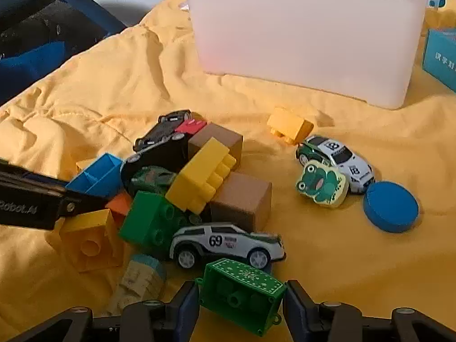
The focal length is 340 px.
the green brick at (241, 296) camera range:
5 inches
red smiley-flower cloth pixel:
not in the image
